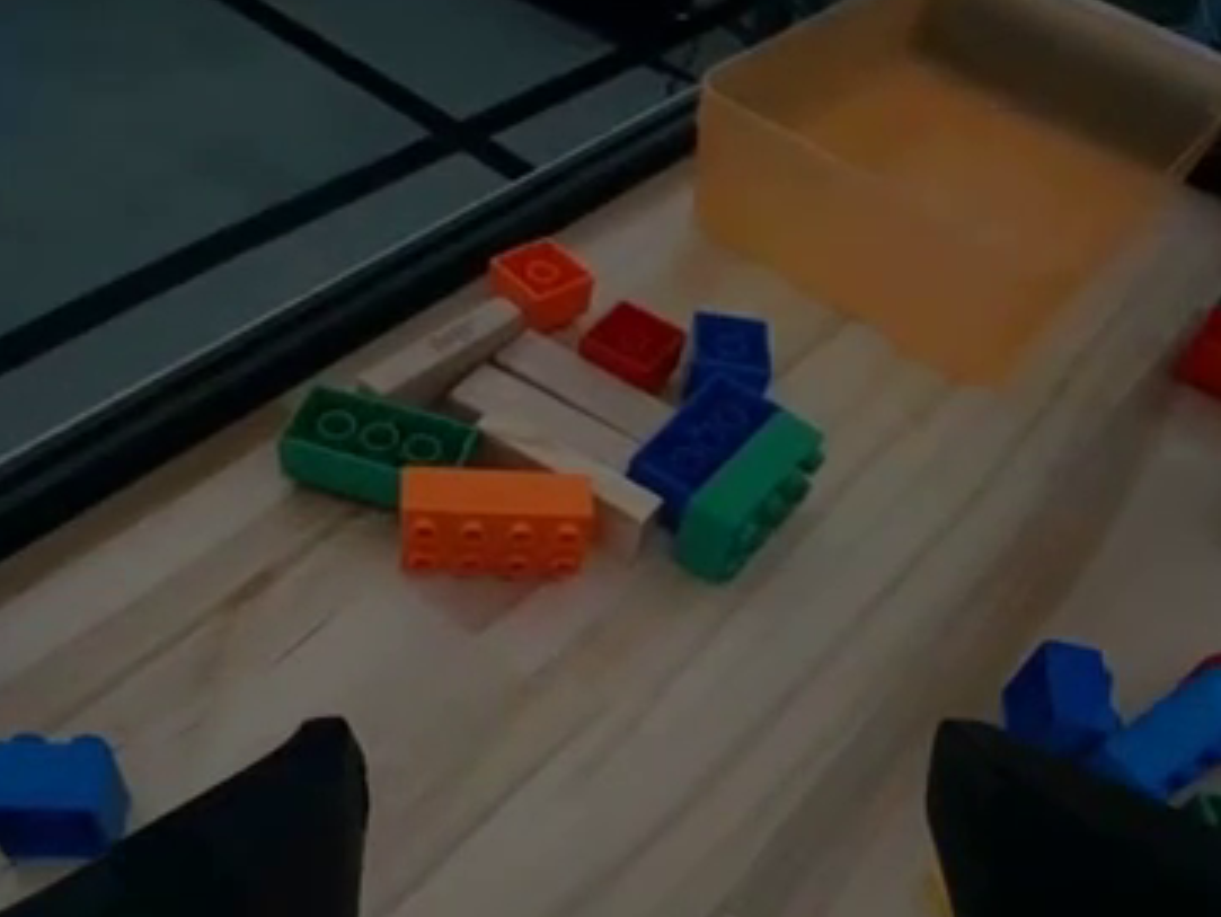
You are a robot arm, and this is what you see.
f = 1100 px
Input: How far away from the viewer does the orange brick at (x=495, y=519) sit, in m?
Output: 0.363 meters
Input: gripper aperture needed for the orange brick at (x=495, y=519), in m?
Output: 0.035 meters
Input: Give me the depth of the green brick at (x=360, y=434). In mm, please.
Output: 401 millimeters
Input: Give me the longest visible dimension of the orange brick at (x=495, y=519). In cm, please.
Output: 6.5 centimeters
